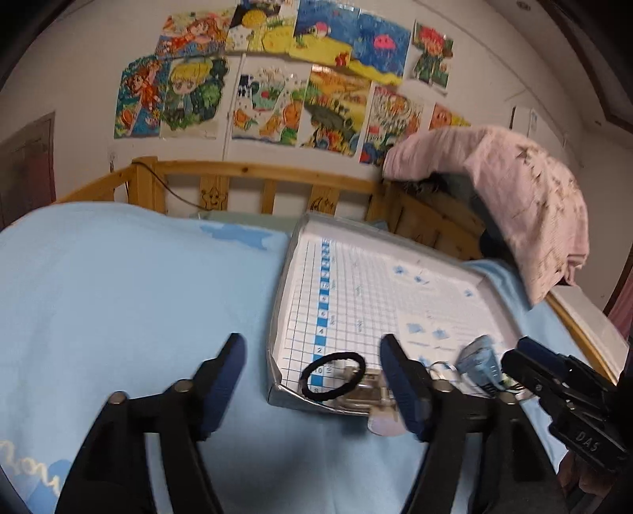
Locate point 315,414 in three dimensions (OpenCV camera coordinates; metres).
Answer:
(0.002, 0.109, 0.169)

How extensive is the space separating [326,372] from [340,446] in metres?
0.065

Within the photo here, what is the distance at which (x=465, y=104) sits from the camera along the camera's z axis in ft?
2.720

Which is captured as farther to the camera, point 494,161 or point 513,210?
point 494,161

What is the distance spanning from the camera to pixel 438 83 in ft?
2.512

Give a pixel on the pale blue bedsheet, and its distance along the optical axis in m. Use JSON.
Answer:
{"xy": [131, 285], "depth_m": 0.159}

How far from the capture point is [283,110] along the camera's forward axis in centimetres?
78.7

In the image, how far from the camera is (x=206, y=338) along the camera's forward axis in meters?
0.175

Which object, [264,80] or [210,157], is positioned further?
[210,157]

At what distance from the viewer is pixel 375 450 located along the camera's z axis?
15.5 centimetres

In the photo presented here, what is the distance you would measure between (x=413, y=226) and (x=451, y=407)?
933mm

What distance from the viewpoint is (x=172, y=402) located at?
6.2 centimetres

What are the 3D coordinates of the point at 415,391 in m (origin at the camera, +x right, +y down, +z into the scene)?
(0.036, 0.040, 0.072)

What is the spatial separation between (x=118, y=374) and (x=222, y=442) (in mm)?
87

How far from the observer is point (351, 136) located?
0.892 meters

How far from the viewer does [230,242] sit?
0.255 meters

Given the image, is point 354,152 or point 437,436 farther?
point 354,152

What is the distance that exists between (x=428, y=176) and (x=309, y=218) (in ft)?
1.891
